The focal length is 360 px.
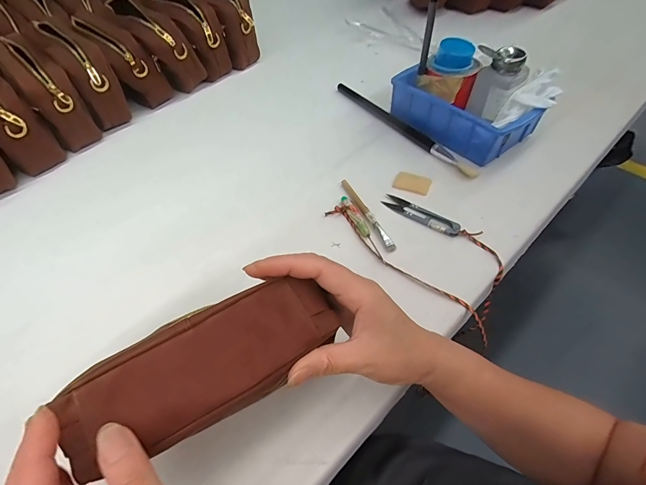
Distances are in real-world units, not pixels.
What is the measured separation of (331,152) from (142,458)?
0.527 meters

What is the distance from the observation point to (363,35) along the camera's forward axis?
811 mm

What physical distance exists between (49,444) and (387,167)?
469 mm

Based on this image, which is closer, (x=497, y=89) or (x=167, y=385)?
(x=167, y=385)

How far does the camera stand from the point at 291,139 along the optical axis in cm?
66.0

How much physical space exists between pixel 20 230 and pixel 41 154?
117 mm

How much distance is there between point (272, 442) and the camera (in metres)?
0.322

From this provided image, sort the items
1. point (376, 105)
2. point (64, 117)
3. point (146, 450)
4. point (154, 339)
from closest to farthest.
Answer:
1. point (146, 450)
2. point (154, 339)
3. point (64, 117)
4. point (376, 105)

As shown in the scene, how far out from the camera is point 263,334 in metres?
0.234

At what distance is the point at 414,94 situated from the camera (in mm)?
540

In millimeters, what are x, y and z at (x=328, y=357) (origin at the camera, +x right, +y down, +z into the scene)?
(3, 77, 235)

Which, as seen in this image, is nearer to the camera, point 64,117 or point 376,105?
point 64,117

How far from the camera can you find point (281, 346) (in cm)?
23.3

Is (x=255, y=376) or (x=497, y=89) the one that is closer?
(x=255, y=376)

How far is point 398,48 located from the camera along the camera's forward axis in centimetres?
75.2

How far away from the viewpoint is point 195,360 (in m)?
0.221

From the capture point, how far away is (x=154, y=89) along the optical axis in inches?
23.61

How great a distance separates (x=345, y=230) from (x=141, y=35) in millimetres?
459

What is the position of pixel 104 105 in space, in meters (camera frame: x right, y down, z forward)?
(-0.338, -0.210, 0.544)

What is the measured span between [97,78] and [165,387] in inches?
19.69

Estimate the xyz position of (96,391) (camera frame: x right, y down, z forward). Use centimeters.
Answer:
(-13.3, 8.8, 20.3)

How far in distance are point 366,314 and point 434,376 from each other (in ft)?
0.251

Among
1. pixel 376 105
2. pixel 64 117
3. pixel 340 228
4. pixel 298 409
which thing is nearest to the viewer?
pixel 298 409
